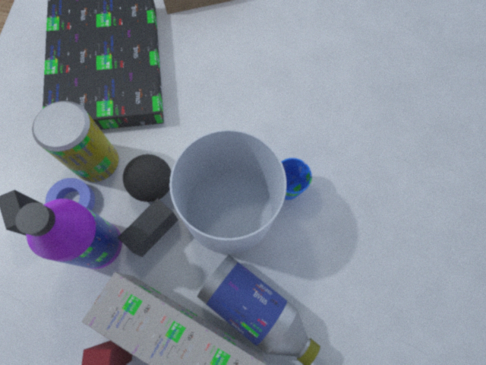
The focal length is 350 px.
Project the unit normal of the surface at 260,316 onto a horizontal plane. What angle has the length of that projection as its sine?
6 degrees.
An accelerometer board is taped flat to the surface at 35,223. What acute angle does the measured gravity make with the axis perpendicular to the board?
0 degrees.
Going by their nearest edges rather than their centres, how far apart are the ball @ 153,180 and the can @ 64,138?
2.7 centimetres.
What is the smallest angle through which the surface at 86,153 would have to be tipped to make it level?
90 degrees.
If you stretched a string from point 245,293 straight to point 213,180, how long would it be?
17.8 centimetres.
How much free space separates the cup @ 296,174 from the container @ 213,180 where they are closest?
0.4 centimetres.
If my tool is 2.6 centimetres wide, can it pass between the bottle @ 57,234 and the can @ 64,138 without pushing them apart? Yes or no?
Yes.
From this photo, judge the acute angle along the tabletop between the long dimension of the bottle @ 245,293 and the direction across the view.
38 degrees.
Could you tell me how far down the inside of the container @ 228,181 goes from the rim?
12.5 centimetres.
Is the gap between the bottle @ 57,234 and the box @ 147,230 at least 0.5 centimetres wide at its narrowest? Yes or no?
Yes.
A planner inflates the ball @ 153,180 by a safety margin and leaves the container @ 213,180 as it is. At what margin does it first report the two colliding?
2.1 centimetres.
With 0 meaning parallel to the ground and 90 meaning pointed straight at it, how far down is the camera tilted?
72 degrees.
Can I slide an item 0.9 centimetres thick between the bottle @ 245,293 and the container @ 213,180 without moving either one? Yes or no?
No.
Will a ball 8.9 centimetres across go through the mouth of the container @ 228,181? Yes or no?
Yes.
